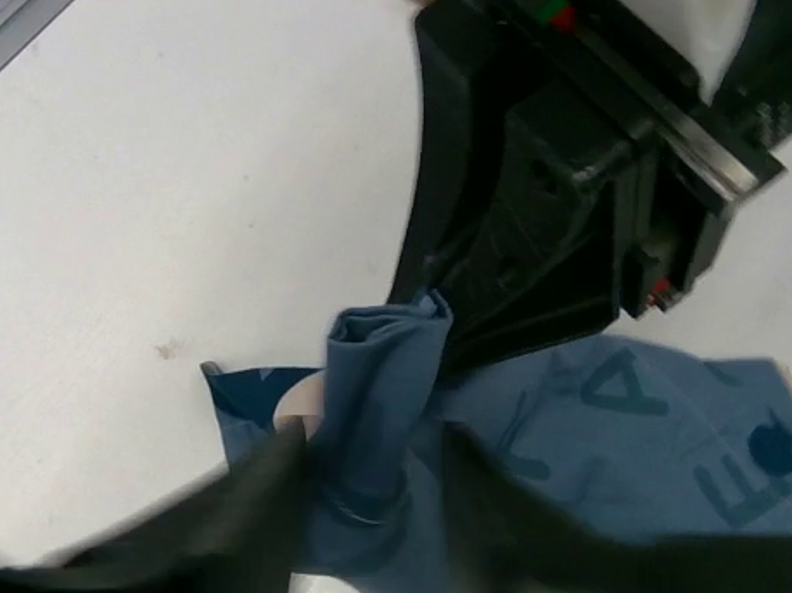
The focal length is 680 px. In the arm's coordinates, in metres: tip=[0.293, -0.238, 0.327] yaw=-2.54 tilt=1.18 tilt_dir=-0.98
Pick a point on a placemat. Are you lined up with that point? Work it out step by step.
Placemat: at (632, 424)
Spot straight below the gripper: (373, 433)
Gap right in the image ≈ 0.157 m
Gap up in the image ≈ 0.057 m
Image right, in the arm's axes = (cos(yaw), sin(yaw)) = (cos(-2.54), sin(-2.54)) = (-0.824, -0.566)
Image up, in the arm's axes = (-sin(yaw), cos(yaw)) = (0.566, -0.824)
Move = gap right × image right + gap up × image up = 0.157 × (-0.824, -0.566) + 0.057 × (0.566, -0.824) = (-0.097, -0.136) m
Target = tip + move = (0.293, -0.238) + (-0.097, -0.136) = (0.196, -0.374) m
Distance to move = √((-0.097)² + (-0.136)²) = 0.167 m
Lined up (within 0.02 m)? 0.167 ≥ 0.02, so no
